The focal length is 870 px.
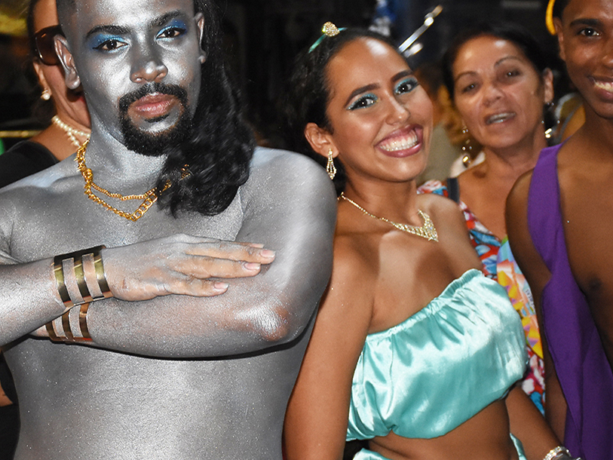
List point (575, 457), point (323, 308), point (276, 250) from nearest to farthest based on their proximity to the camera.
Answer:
point (276, 250) → point (323, 308) → point (575, 457)

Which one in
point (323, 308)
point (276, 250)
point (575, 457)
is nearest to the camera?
point (276, 250)

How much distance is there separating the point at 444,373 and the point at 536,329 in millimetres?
929

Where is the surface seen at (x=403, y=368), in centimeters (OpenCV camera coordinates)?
(22, 32, 202)

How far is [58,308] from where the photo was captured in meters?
1.43

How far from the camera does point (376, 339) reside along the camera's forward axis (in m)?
2.06

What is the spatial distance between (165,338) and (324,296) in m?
0.56

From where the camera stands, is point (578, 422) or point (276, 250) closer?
point (276, 250)

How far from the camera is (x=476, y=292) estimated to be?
2191mm

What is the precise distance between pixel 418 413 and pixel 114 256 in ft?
2.92

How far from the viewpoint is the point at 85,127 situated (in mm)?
2438

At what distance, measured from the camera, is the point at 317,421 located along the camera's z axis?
6.24 ft

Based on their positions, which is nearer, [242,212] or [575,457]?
[242,212]

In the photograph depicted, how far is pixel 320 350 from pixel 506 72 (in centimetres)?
175

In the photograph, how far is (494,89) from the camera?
127 inches

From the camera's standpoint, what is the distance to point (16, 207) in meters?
1.65

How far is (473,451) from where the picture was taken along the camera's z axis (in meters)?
2.08

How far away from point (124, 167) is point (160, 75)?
8.7 inches

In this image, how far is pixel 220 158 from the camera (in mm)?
1684

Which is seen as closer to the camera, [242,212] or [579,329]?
[242,212]

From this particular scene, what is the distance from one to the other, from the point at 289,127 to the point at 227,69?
0.63 meters

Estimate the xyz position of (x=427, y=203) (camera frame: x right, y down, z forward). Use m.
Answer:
(0.35, -0.08, 2.53)

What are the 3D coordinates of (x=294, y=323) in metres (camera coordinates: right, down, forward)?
(-0.02, 0.16, 1.47)
